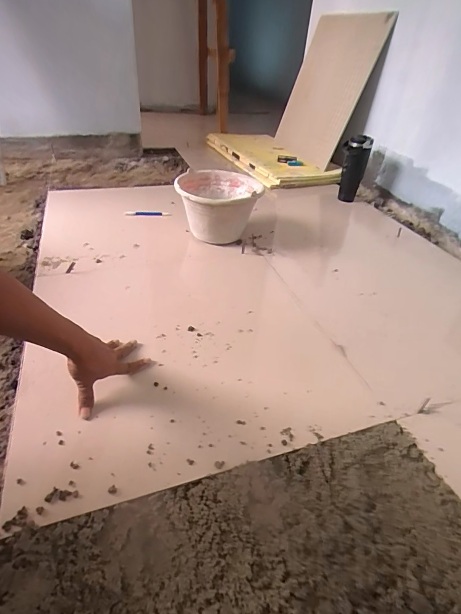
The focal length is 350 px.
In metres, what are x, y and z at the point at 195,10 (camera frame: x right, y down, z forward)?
(-0.171, -1.451, 1.727)

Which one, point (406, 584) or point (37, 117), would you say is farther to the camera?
point (37, 117)

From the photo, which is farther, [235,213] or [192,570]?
[235,213]

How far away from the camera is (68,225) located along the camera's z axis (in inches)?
41.65

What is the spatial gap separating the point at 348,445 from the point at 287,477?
11.6 centimetres

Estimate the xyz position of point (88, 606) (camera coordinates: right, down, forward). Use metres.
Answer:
(-0.154, 0.325, 0.382)

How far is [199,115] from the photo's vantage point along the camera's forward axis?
2148 mm

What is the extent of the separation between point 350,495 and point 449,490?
0.151 m

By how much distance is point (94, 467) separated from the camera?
50.4 centimetres

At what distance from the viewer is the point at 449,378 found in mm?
693

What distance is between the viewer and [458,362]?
0.733 metres

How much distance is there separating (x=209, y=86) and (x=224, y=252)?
1.464 m

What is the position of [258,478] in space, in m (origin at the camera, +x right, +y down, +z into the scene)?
(0.041, 0.247, 0.509)

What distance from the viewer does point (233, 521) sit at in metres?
0.461

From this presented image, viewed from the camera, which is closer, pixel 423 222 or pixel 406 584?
pixel 406 584

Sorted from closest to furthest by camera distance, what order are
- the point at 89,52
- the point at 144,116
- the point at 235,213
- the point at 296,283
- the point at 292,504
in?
the point at 292,504, the point at 235,213, the point at 296,283, the point at 89,52, the point at 144,116

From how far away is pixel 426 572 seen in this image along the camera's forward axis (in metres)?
0.423

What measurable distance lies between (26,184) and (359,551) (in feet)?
5.030

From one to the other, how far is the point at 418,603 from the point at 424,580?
2.8 centimetres

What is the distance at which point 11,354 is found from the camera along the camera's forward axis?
708 millimetres

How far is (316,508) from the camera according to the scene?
480 millimetres

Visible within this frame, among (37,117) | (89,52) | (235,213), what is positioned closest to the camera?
(235,213)

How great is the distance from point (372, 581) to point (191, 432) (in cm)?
29.9
